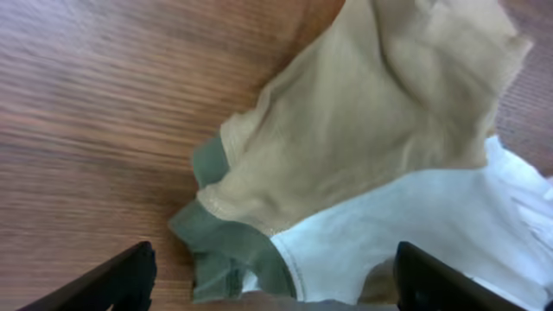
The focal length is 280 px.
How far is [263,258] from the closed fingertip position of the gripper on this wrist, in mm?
40

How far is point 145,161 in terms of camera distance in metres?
0.112

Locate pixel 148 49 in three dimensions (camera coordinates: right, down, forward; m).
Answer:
(-0.046, -0.038, 0.099)

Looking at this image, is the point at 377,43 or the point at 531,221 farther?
the point at 531,221

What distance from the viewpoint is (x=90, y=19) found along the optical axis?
92 millimetres

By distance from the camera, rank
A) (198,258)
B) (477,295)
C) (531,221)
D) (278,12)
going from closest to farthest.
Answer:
1. (477,295)
2. (278,12)
3. (198,258)
4. (531,221)

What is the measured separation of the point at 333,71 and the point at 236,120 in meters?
0.044

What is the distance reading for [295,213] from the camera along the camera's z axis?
12.9 centimetres

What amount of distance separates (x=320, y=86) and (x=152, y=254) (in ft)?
0.289

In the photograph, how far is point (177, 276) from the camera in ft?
0.441

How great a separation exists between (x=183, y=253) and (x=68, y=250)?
0.153 feet

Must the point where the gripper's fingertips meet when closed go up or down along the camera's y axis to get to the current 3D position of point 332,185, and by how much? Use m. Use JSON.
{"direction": "up", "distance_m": 0.020}

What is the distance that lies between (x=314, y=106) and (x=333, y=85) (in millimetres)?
12

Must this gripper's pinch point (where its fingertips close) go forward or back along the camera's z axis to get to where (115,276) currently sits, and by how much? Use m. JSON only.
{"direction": "back", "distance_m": 0.022}

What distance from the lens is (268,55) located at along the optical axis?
0.110 meters

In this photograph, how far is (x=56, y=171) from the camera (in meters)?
0.106

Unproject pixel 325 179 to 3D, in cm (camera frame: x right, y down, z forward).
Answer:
(2.2, 1.0, 12.7)

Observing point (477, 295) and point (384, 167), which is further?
point (384, 167)

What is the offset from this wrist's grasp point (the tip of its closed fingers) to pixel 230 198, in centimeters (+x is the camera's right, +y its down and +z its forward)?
(-1.9, -1.6, 2.2)

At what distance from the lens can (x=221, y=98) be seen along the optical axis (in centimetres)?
11.2

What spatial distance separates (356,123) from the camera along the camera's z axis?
12.2 cm

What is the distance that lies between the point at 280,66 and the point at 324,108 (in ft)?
0.082

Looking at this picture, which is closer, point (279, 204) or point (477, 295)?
point (477, 295)

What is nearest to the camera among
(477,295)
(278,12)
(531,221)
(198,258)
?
(477,295)

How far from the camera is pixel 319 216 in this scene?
0.133 metres

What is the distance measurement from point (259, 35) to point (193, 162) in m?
0.057

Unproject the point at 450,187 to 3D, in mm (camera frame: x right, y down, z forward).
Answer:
(91, 16, 146)
